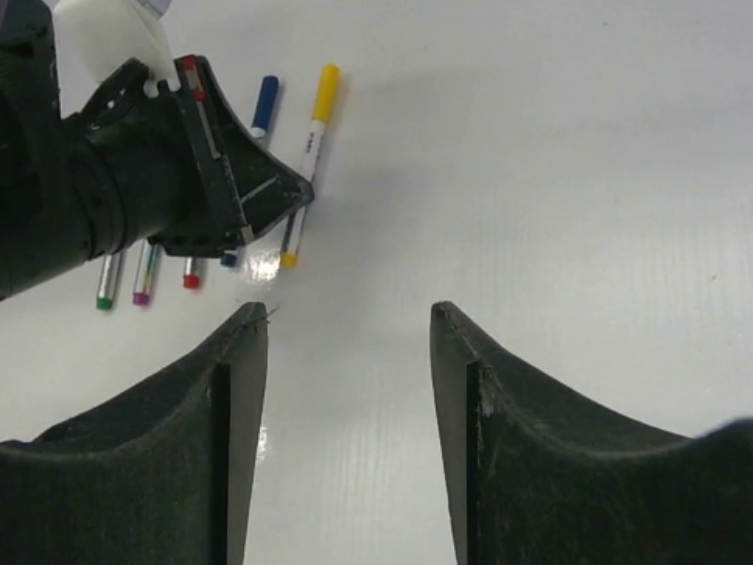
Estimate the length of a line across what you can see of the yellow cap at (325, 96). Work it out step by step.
Actual size ≈ 4.1 cm
Edges: (320, 120), (333, 63)
Size in the image = √((333 - 320)² + (120 - 63)²) = 58 px
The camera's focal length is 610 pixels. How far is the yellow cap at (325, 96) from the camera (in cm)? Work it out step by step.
Depth = focal length × actual size / size in the image = 610 × 4.1 / 58 = 43.1 cm
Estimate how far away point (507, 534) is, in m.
0.074
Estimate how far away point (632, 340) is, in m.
0.300
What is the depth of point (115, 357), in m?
0.418
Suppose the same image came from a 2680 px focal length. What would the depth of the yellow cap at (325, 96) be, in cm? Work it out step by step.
Depth = focal length × actual size / size in the image = 2680 × 4.1 / 58 = 189.4 cm
